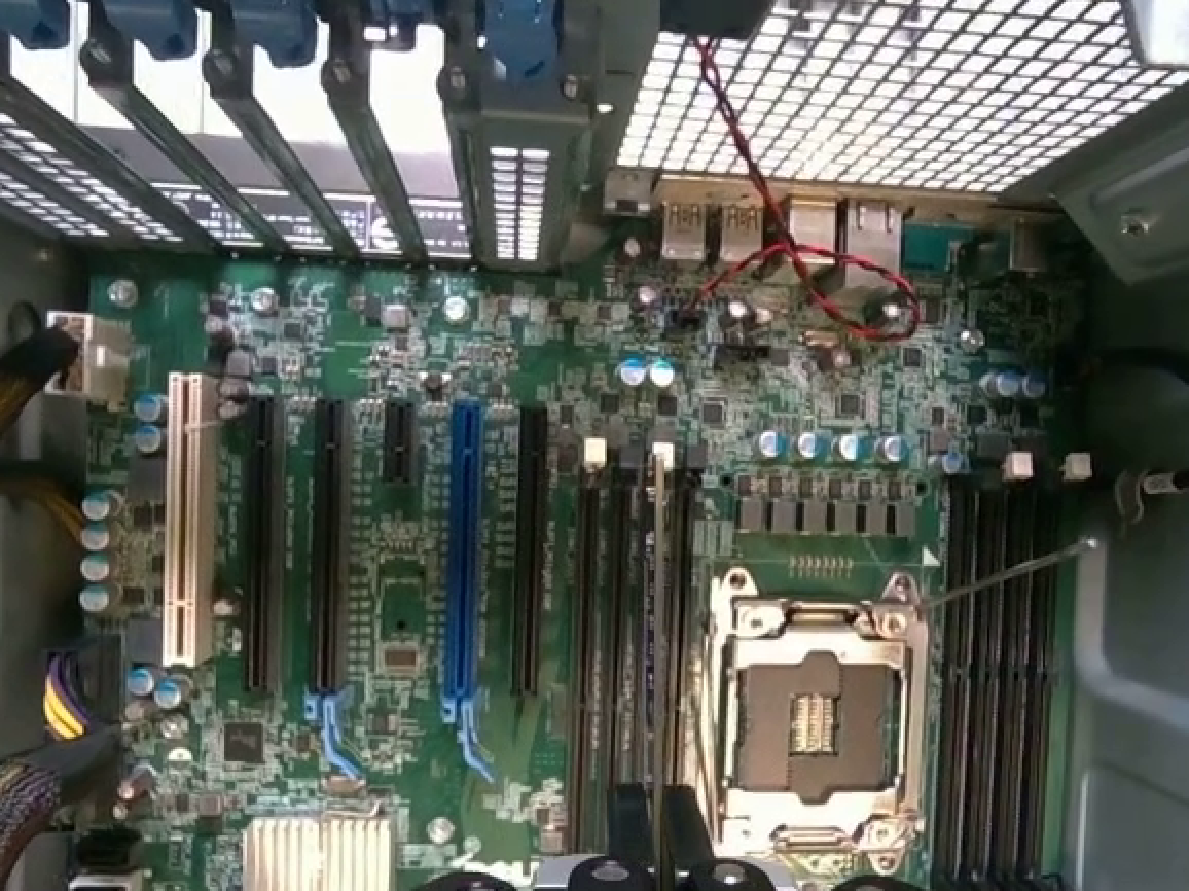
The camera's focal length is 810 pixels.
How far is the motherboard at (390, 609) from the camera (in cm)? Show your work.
Actual span ≈ 27.4 cm
Opposite edges: (88, 623), (945, 586)
Span in the image = sqrt((945 - 88)^2 + (623 - 586)^2) = 858 px
Depth = focal length * actual span / span in the image = 810 * 27.4 / 858 = 25.9 cm
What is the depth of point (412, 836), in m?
0.26
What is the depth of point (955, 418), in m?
0.27
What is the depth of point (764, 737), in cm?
26.4
